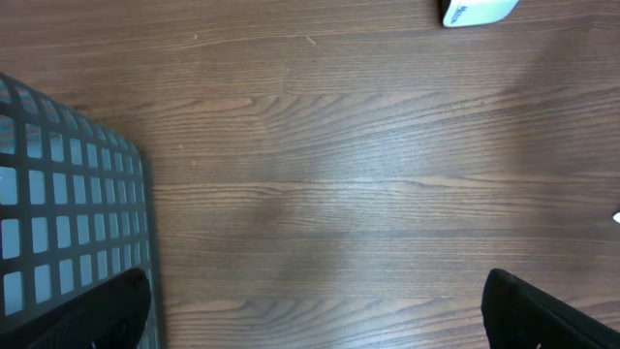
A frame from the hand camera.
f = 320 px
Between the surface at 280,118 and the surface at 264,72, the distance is 2.9 inches.
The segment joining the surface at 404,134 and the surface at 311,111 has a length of 5.3 inches.
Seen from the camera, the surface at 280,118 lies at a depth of 17.7 inches.
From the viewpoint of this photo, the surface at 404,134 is 17.3 inches away.
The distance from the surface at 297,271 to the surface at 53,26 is 20.8 inches.
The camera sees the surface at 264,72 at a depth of 18.0 inches.
